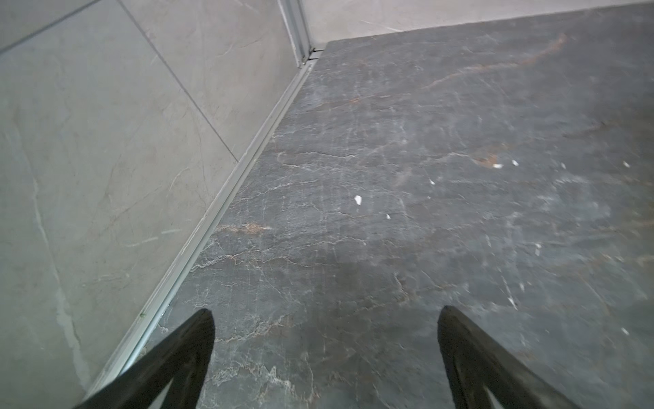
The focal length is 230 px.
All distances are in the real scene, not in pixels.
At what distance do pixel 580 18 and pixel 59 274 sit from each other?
2.131 ft

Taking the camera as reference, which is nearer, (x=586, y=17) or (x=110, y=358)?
(x=110, y=358)

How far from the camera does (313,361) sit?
0.162m

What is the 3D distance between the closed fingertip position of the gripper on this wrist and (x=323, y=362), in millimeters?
87

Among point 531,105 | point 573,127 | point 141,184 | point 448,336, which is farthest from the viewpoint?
point 141,184

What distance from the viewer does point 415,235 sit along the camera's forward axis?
0.636ft

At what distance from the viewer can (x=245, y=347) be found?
0.177m

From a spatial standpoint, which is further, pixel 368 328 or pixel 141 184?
pixel 141 184

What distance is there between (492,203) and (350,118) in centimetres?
18.4

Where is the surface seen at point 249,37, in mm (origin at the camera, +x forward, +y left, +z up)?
(363, 123, 238)

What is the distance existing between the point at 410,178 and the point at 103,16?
326 mm

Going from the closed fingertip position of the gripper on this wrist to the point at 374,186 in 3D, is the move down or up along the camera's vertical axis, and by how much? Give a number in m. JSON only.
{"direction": "up", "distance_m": 0.062}

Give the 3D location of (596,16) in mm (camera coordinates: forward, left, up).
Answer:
(292, -346, 217)

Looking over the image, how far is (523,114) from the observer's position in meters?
0.235

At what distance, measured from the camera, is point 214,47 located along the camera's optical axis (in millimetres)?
315

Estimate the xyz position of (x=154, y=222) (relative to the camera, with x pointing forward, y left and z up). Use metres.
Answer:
(0.277, 0.208, -0.029)

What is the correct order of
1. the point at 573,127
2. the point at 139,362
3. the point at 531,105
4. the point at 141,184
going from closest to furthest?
the point at 139,362 < the point at 573,127 < the point at 531,105 < the point at 141,184

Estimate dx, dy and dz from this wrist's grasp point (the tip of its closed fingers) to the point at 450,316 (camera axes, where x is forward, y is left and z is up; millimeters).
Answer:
(-8, -48, 9)

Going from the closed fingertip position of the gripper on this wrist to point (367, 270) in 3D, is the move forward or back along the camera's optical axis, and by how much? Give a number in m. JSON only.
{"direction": "forward", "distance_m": 0.093}

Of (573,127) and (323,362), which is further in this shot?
(573,127)

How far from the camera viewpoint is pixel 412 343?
154 mm

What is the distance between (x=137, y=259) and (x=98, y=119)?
0.474 feet

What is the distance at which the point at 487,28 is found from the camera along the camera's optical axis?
33.8 centimetres

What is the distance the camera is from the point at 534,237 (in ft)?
0.559

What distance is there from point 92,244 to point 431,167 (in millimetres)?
346

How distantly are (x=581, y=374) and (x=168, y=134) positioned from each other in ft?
1.319

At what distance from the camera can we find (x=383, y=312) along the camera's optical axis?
0.551 feet
